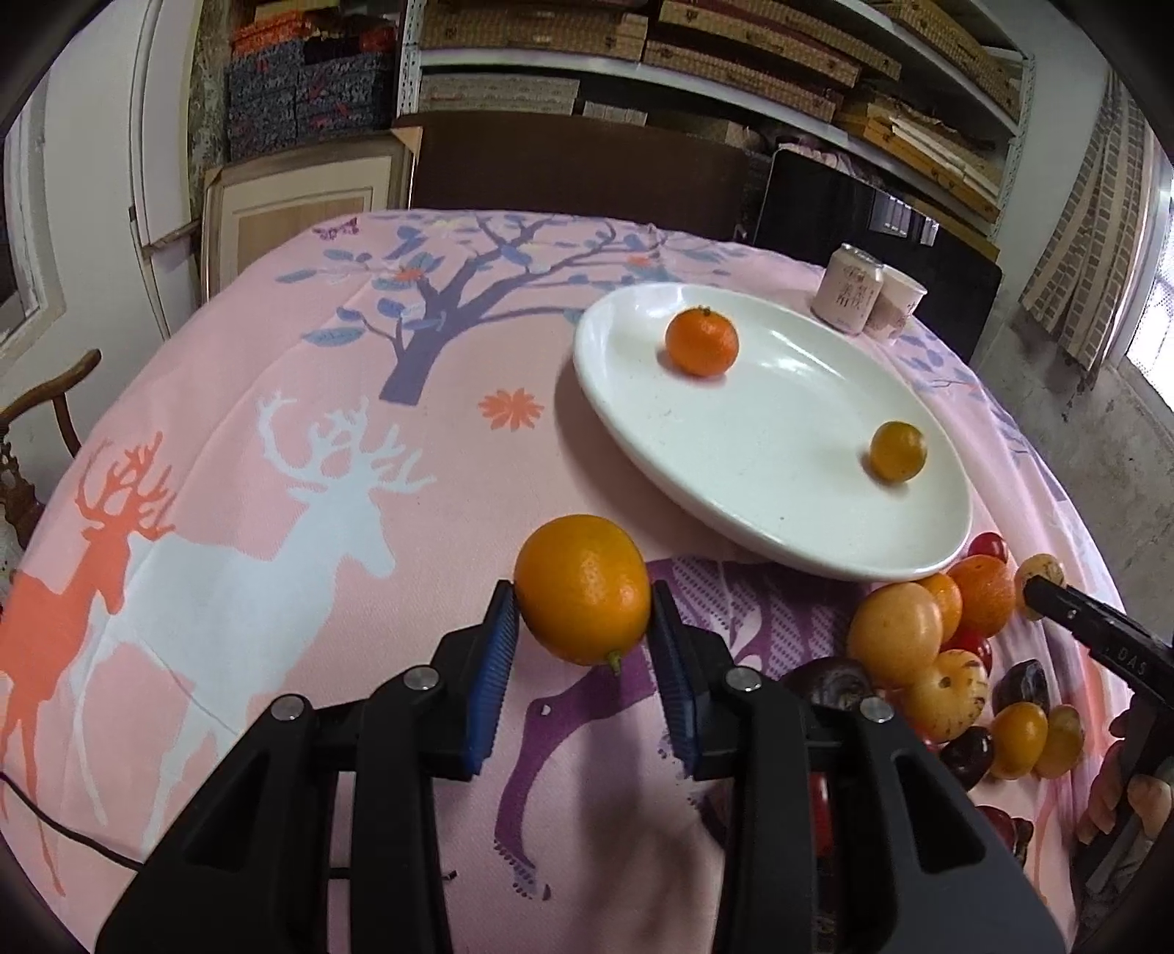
[request] If the camera swivels sideways, in which direction, left or right, is the white plate located at 764,448 lost before it is ever centred?
[reply] left
[request] Would someone who claims the white plate located at 764,448 lies left of the image centre be mistaken?
[reply] yes
